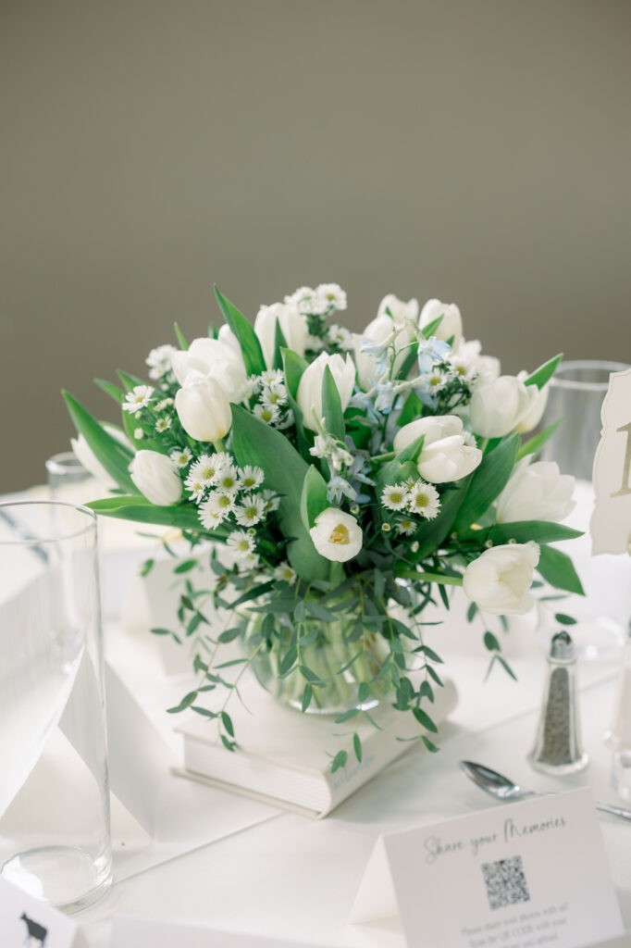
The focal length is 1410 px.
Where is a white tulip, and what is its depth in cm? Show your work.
Position in the image: (440, 447)
Edges: (402, 427), (475, 468)
Size in pixels = sqrt((475 - 402)**2 + (468 - 427)**2) = 84 px
Actual size ~ 5.4 cm
Distance from the camera = focal length * actual size / size in pixels = 1410 * 5.4 / 84 = 90.6 cm
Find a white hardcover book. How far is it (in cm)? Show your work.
Position in the image: (301, 750)
Edges: (185, 761), (451, 710)
Size in pixels = sqrt((451 - 185)**2 + (761 - 710)**2) = 271 px
Actual size ~ 20.2 cm
Distance from the camera = focal length * actual size / size in pixels = 1410 * 20.2 / 271 = 105.1 cm
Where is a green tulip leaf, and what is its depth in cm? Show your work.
Position in the image: (279, 480)
Edges: (238, 405), (319, 578)
Size in pixels = sqrt((319 - 238)**2 + (578 - 405)**2) = 191 px
Actual size ~ 13.1 cm
Distance from the camera = focal length * actual size / size in pixels = 1410 * 13.1 / 191 = 96.7 cm
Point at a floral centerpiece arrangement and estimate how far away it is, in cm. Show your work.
Position in the image: (338, 496)
Edges: (65, 393), (576, 576)
Size in pixels = sqrt((576 - 65)**2 + (576 - 393)**2) = 543 px
Actual size ~ 38.1 cm
Distance from the camera = focal length * actual size / size in pixels = 1410 * 38.1 / 543 = 98.9 cm
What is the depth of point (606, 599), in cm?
129.9
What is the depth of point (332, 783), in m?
1.011
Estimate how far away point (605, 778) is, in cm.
106.9
